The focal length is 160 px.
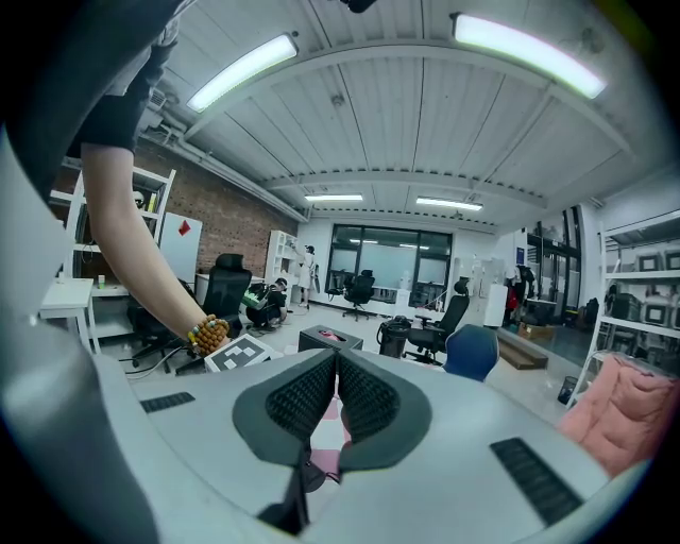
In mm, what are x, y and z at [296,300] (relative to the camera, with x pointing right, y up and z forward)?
(-1223, -888, 4626)

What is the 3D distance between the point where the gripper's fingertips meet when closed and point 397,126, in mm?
2420

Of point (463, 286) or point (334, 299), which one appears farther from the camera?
point (334, 299)

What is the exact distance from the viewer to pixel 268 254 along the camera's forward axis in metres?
4.060

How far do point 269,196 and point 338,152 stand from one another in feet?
6.025

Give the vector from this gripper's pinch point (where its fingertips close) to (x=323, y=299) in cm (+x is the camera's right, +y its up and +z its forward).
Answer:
(-44.3, -82.6, 470.4)

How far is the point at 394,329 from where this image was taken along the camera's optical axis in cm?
45.0

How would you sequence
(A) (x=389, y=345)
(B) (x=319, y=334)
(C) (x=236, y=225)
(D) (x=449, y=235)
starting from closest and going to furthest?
(A) (x=389, y=345) → (B) (x=319, y=334) → (C) (x=236, y=225) → (D) (x=449, y=235)

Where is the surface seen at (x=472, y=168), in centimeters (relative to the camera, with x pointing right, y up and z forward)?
(206.7, 157.3, 180.6)

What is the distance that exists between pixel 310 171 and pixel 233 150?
1.501 m

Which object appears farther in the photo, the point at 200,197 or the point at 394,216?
the point at 394,216

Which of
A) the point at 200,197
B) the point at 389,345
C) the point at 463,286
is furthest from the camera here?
the point at 200,197

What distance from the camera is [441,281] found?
4.109m

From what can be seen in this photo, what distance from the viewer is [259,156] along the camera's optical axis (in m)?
2.381

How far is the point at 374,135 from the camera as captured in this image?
1.749m

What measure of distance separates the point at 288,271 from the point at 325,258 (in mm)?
1255

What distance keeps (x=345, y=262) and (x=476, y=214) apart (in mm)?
3799

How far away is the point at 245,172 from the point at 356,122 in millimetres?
2621

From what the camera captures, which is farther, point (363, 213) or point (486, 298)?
point (363, 213)

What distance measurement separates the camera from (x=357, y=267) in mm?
4742

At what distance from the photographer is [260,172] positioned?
2933 mm

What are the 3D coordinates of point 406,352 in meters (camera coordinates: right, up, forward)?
(0.995, -1.202, 2.104)

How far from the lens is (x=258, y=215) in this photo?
354.3cm

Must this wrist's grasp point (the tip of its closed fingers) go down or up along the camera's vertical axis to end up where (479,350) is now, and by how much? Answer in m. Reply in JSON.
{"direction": "down", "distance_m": 0.583}

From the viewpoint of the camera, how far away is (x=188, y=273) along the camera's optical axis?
1.757 metres

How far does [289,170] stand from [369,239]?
2.850 metres

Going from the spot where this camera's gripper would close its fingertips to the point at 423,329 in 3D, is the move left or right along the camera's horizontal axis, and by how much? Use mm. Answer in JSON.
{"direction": "right", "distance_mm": 1130}
